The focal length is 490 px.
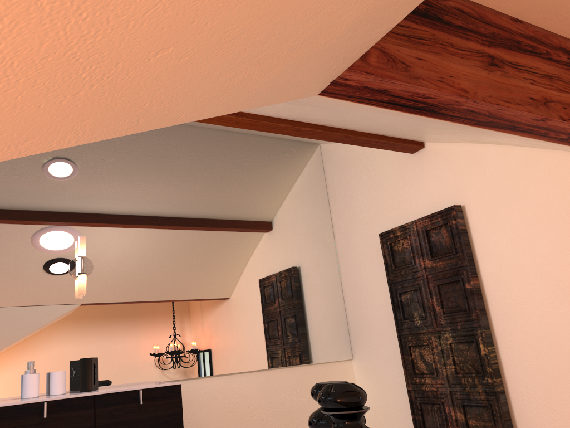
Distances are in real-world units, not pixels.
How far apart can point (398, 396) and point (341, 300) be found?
782 mm

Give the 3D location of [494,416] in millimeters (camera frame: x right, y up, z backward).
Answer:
(1037, -903, -2447)

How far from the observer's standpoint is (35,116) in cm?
49

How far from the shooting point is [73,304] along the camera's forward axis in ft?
8.86

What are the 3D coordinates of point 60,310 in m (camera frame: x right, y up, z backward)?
(-1.21, -0.41, -2.66)

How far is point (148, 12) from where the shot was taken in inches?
16.8

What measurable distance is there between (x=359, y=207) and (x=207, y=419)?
5.62 feet

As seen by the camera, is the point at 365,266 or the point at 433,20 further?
the point at 365,266

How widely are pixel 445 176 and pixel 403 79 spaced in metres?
1.71

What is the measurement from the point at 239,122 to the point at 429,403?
187 cm

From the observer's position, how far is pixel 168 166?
127 inches

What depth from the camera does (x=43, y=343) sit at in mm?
2580

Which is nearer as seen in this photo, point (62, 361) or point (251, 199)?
point (62, 361)

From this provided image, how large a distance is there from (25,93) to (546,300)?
7.75 ft

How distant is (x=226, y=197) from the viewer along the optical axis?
133 inches

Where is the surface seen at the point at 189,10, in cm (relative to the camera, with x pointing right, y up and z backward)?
(-9, 21, -46)

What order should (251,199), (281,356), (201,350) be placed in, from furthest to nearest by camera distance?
(251,199), (281,356), (201,350)

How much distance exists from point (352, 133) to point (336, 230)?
1.14 metres

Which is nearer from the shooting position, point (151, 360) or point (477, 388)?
point (477, 388)

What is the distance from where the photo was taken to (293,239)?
3.53 meters

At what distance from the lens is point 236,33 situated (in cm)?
58

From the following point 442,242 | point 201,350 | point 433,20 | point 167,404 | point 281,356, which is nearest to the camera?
point 433,20

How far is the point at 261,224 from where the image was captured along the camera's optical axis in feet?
11.3
